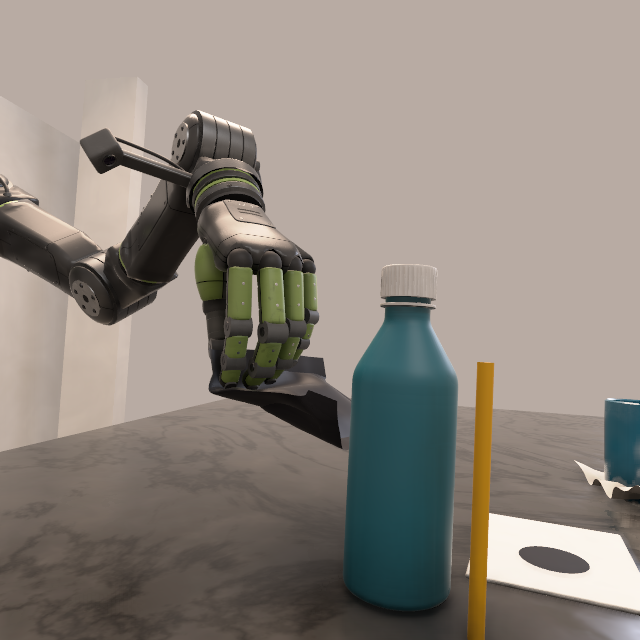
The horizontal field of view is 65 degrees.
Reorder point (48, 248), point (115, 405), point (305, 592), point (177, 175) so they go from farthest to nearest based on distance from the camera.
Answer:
point (115, 405) → point (48, 248) → point (177, 175) → point (305, 592)

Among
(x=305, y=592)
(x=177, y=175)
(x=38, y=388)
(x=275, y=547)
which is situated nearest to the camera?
(x=305, y=592)

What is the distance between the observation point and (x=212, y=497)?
430mm

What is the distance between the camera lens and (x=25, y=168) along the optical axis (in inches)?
101.43

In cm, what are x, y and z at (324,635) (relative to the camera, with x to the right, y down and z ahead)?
(0.2, 14.6, 23.4)

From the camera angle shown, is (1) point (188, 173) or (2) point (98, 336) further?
(2) point (98, 336)

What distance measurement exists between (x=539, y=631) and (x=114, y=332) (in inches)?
98.96

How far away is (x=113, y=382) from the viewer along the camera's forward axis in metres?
2.480

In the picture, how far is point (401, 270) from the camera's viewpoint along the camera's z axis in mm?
280

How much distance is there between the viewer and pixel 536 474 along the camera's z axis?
0.577m

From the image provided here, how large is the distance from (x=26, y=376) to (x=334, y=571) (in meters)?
2.803

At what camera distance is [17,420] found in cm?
259.2

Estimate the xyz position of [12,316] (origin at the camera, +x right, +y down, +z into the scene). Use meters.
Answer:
(-1.541, -0.018, 2.534)

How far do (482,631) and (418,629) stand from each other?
0.030 meters

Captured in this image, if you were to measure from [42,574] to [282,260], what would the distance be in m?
0.235

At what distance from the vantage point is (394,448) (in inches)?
10.27

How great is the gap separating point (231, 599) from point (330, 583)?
5.7cm

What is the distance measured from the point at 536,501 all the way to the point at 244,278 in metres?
0.344

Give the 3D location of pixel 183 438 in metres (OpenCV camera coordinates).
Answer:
(-0.183, 0.159, 0.677)

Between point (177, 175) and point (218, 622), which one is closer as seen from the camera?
point (218, 622)

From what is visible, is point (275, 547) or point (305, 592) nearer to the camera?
point (305, 592)

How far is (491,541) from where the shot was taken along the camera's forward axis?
1.165 feet

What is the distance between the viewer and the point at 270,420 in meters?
0.873
